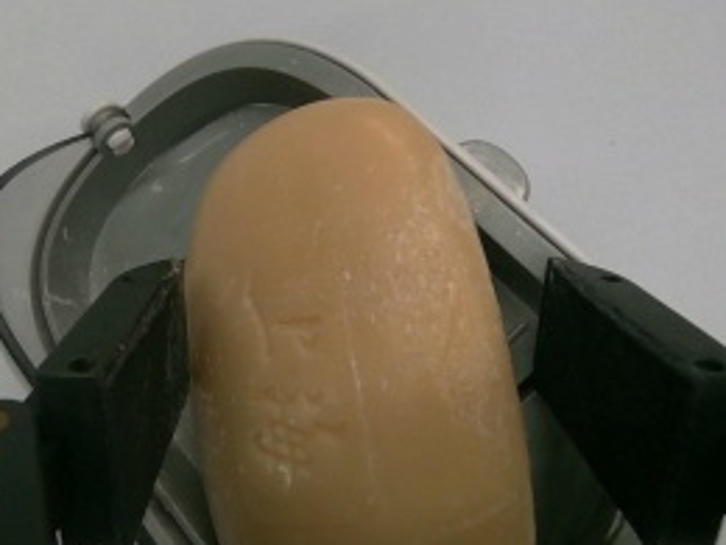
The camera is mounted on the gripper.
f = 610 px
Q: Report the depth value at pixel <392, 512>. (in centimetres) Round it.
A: 7 cm.
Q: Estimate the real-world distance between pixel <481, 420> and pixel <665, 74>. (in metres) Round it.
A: 0.16 m.
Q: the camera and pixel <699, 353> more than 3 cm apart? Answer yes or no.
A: Yes.
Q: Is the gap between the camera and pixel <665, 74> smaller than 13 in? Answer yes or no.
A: Yes.
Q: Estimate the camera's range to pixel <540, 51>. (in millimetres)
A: 193 mm.
